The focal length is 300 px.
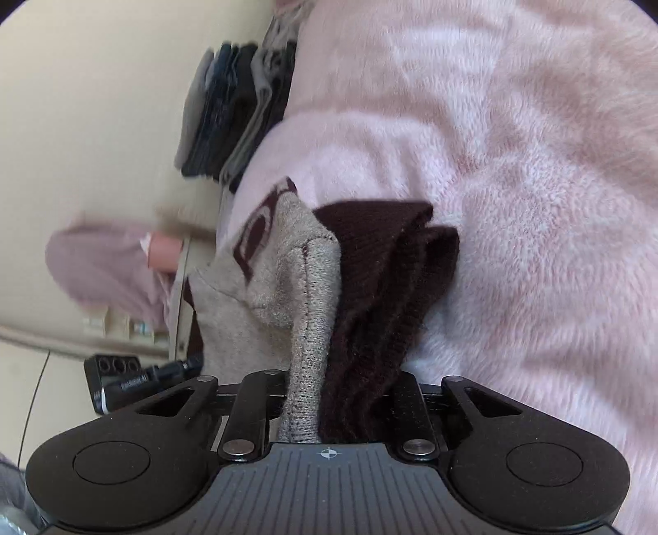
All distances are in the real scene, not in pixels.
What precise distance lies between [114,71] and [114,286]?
2.954ft

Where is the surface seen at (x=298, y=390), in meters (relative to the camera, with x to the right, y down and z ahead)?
(-0.008, 0.031, 0.088)

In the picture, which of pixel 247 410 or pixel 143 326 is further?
pixel 143 326

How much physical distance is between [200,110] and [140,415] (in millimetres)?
594

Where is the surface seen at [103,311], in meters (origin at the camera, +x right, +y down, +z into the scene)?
(-1.062, 0.121, 1.197)

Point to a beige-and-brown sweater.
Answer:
(262, 297)

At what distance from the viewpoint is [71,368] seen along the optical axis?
3.759ft

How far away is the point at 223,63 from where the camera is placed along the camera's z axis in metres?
0.48

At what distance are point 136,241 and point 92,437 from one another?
122.5cm

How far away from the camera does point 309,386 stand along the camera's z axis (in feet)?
0.29

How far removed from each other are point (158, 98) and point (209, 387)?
117.8 centimetres

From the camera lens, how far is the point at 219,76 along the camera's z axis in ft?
1.54

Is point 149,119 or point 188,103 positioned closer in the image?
point 188,103

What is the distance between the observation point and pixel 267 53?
0.48m

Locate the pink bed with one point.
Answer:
(513, 185)

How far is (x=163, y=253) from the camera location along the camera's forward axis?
1022 mm

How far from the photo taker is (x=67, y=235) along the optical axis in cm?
92.1

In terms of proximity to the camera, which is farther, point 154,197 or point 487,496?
point 154,197

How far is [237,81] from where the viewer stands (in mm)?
471
